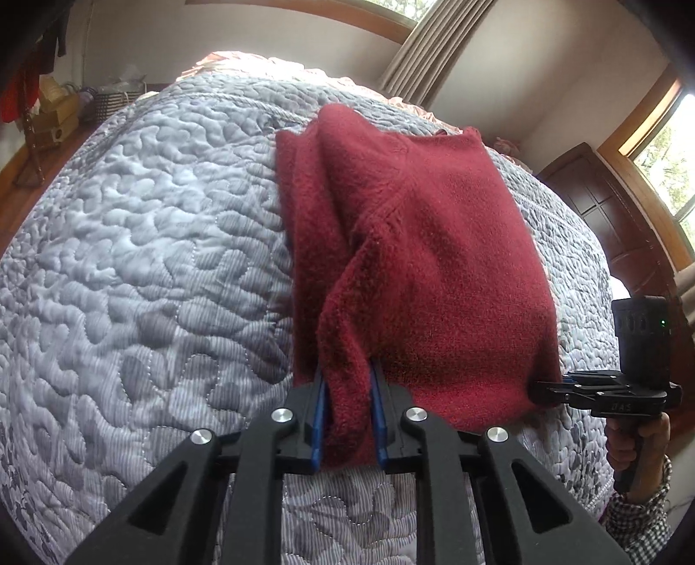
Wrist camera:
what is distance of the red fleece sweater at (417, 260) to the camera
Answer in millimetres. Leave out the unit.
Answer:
126
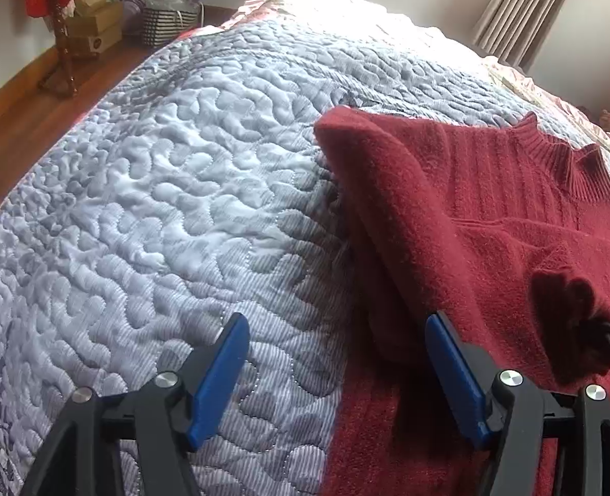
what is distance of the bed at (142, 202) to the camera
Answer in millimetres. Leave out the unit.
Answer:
191
